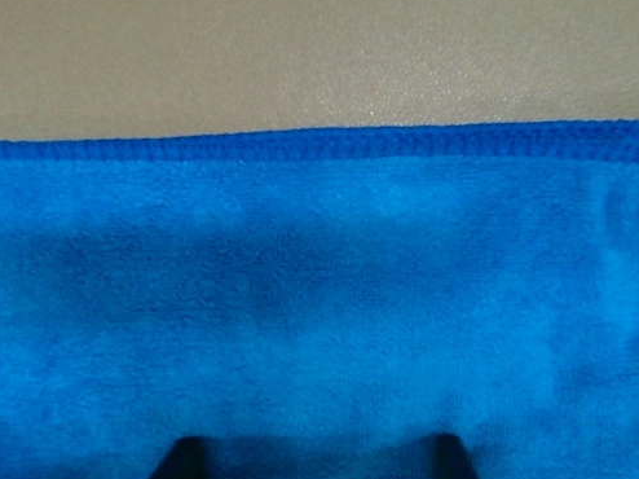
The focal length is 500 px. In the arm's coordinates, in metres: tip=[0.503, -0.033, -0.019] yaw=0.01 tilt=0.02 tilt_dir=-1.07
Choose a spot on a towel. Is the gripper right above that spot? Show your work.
Towel: at (313, 302)
Where the gripper would land: (319, 455)
Gap right in the picture ~ 0.001 m
Gap up in the picture ~ 0.055 m
Picture right, in the arm's axes = (cos(yaw), sin(yaw)) = (cos(0.01), sin(0.01)) = (1.000, 0.010)
Picture up, in the arm's axes = (-sin(yaw), cos(yaw)) = (-0.010, 1.000)
Move = gap right * picture right + gap up * picture up = 0.001 * (1.000, 0.010) + 0.055 * (-0.010, 1.000) = (0.000, 0.055) m
Target = tip + move = (0.503, -0.033) + (0.000, 0.055) = (0.503, 0.022) m
Length of the move = sqrt(0.000**2 + 0.055**2) = 0.055 m
Lined up (within 0.02 m)? 0.055 >= 0.02, so no
